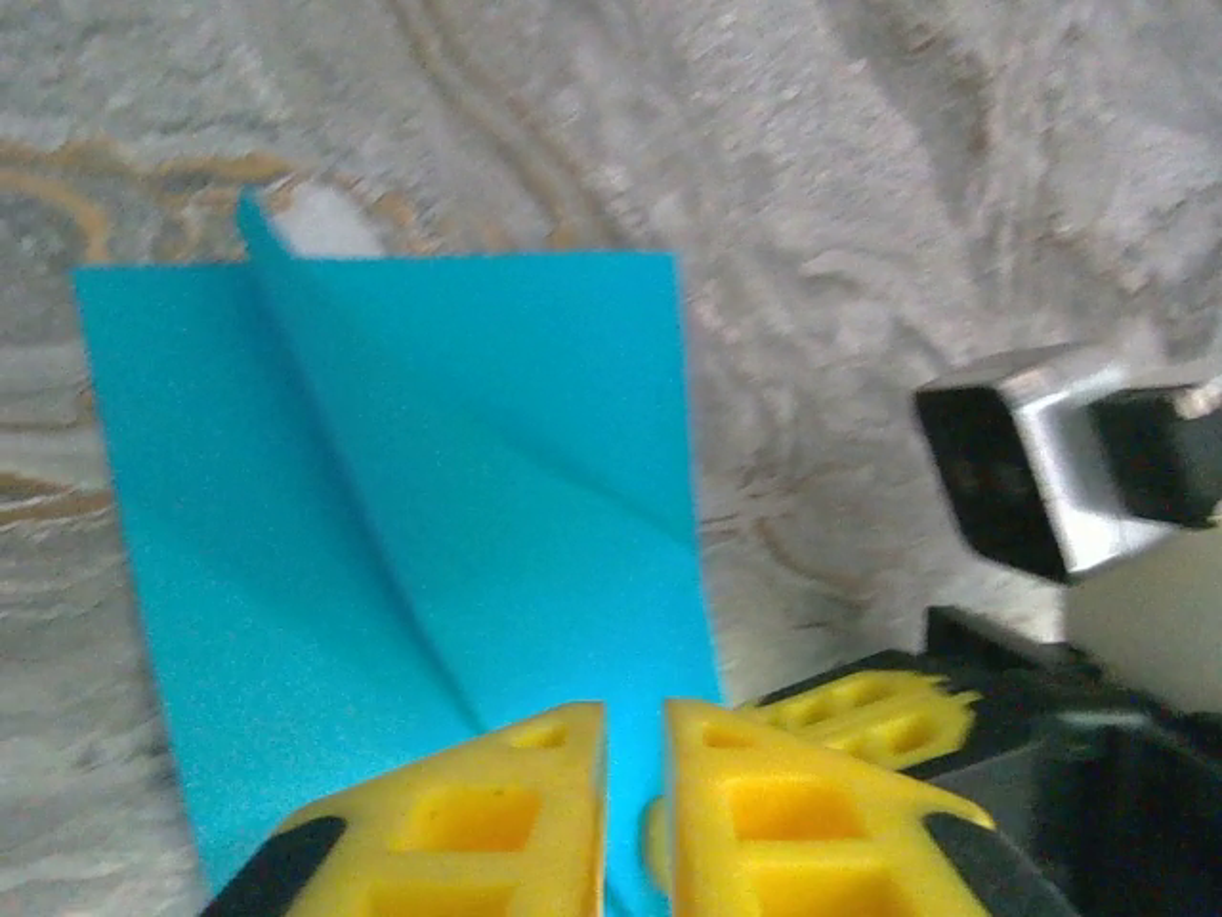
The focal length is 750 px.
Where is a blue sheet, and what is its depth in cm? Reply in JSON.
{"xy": [405, 472], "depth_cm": 11.8}
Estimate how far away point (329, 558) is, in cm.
11.1
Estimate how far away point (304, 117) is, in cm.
10.7
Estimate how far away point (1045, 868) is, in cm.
13.2
